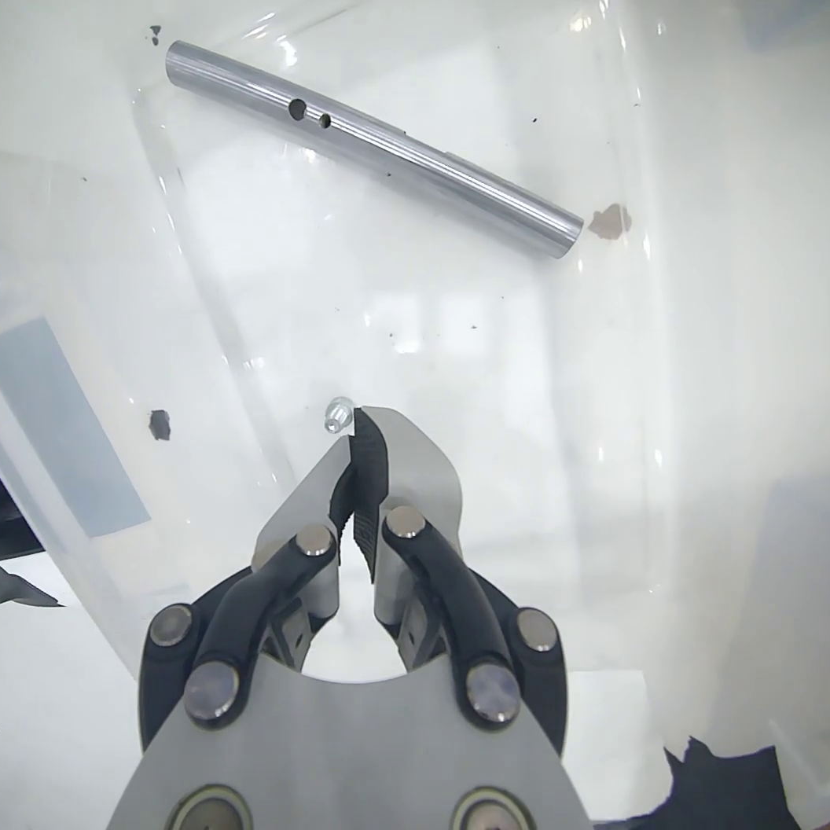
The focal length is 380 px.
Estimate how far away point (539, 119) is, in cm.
12.6
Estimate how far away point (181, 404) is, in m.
0.182
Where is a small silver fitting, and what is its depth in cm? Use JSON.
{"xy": [339, 413], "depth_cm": 17.2}
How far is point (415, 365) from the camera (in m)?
0.162
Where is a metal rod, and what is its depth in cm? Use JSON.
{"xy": [372, 151], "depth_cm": 12.7}
